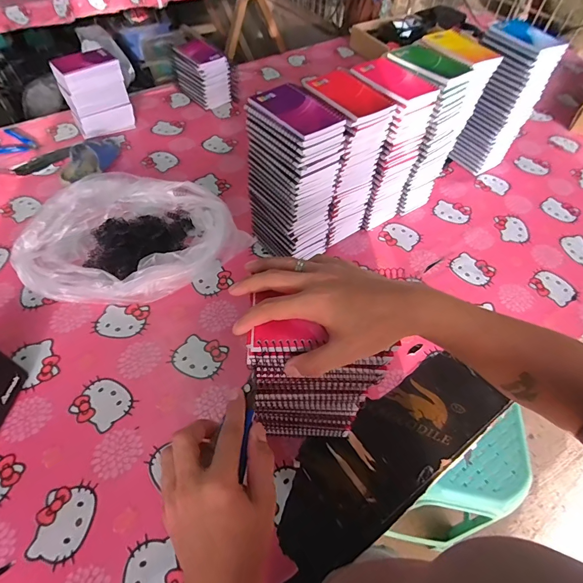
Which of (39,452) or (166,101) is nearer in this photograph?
(39,452)

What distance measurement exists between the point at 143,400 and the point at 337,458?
1.021 ft

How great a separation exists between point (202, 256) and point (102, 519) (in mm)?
428

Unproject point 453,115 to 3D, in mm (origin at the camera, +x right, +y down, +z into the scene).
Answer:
(315, -342, 721)

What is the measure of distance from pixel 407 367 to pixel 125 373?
0.47 metres

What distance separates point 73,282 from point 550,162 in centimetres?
119.2

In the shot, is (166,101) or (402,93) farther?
(166,101)

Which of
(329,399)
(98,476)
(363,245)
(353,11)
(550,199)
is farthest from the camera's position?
(353,11)

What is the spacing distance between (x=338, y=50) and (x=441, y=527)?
5.729 ft

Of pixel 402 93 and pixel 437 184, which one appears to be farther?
pixel 437 184

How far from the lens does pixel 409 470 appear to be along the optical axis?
534 mm

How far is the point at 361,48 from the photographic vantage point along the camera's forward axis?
4.418 feet

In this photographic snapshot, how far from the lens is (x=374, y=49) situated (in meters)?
1.29

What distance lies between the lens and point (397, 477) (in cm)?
53.1

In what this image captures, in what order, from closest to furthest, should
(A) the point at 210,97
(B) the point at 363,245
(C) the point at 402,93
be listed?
(C) the point at 402,93, (B) the point at 363,245, (A) the point at 210,97

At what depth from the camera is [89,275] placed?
2.143ft

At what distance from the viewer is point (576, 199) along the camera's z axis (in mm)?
928

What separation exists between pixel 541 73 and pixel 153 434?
1.00 m

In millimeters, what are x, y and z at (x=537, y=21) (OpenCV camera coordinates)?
(1053, -1153, 1585)

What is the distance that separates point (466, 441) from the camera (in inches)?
22.30

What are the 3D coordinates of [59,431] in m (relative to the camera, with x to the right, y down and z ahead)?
(-0.343, 0.208, 0.549)

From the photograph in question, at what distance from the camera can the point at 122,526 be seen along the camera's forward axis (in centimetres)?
48.2

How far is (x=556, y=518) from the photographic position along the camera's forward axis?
4.424 feet
